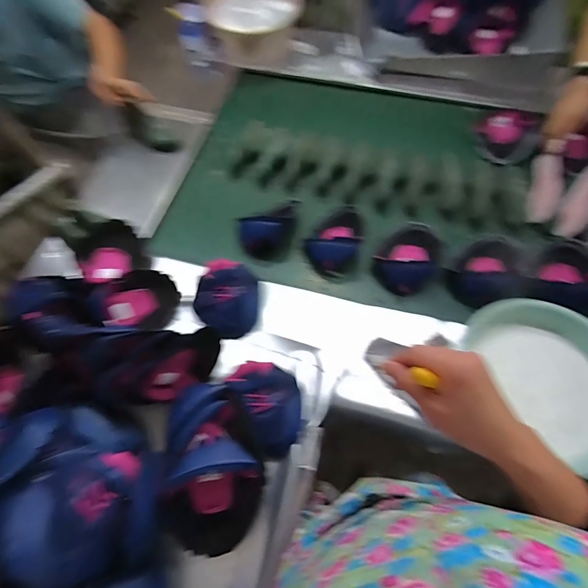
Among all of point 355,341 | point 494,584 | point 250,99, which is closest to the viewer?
point 494,584

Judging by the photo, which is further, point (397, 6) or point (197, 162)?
point (397, 6)

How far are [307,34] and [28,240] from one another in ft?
3.763

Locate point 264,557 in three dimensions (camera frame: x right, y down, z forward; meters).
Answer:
(-0.052, 0.453, 0.627)

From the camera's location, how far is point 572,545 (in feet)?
0.733

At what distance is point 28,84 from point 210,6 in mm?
625

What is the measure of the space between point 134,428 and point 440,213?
34.51 inches

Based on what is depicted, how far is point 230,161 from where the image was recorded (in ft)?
3.424

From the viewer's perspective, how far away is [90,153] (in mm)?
1061

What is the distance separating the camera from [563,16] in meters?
0.972

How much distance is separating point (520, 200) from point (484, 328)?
41.0 centimetres

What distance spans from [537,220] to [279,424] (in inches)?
34.11

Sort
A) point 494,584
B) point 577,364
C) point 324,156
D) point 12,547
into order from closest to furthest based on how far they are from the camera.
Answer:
point 494,584
point 12,547
point 577,364
point 324,156

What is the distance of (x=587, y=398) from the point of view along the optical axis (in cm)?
68.0

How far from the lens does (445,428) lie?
321 millimetres

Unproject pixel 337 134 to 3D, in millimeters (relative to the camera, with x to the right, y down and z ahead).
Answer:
(126, -458, 1043)

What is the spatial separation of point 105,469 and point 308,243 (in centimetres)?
63.9

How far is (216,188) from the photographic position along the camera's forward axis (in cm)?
106.7

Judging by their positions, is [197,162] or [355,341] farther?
[197,162]

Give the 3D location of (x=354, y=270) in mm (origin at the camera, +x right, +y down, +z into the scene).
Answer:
(152, -59, 921)

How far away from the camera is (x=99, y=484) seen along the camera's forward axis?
0.544 meters

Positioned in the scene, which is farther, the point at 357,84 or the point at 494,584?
the point at 357,84

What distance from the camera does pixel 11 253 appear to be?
102.0cm
